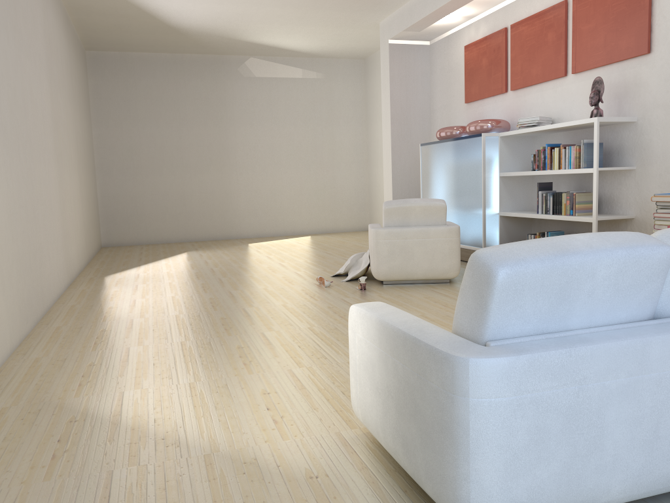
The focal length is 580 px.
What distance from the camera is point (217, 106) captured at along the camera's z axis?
37.1 feet

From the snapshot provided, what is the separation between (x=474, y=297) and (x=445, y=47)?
7930 millimetres

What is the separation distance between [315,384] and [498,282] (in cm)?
166

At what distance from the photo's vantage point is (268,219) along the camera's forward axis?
11834 millimetres

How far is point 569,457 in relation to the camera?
5.32 feet

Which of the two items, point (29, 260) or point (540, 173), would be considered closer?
point (29, 260)

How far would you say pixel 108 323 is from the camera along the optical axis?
15.1ft

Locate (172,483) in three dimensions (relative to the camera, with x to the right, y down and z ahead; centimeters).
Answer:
(-58, 83, 207)

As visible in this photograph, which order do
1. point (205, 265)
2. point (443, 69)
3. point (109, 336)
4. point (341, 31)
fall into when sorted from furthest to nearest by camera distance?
point (341, 31)
point (443, 69)
point (205, 265)
point (109, 336)

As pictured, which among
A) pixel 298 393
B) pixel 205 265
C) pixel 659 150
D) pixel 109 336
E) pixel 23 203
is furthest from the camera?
pixel 205 265

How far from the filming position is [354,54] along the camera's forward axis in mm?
11626

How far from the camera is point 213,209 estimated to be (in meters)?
11.5

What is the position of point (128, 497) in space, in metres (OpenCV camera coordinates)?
(-0.71, 0.84, 1.98)

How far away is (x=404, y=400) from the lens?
6.11 feet

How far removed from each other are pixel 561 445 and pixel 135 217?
10.5 m

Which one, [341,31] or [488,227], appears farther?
[341,31]

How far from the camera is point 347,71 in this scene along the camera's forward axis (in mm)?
12024

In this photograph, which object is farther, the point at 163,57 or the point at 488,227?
the point at 163,57

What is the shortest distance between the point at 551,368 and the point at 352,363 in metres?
0.93

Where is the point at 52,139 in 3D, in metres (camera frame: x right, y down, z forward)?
(-2.96, -1.17, 6.07)

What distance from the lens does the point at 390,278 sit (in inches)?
228

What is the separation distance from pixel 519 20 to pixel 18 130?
566cm

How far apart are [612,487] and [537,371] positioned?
46 cm
